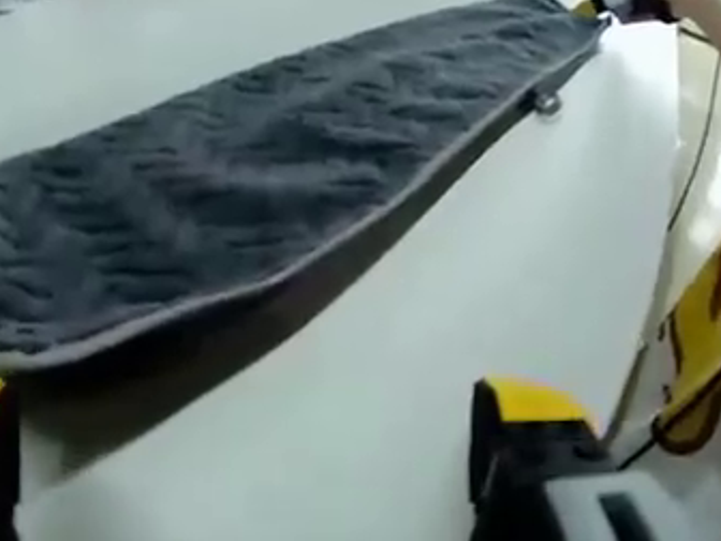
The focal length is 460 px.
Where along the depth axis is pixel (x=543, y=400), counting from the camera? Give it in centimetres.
10.6
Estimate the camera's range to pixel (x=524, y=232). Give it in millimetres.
214
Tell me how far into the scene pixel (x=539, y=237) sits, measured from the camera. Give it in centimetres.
21.2
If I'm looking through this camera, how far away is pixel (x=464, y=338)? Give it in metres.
0.171
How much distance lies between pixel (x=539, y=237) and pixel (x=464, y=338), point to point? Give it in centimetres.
7.5
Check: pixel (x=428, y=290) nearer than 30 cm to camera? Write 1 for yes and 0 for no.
1
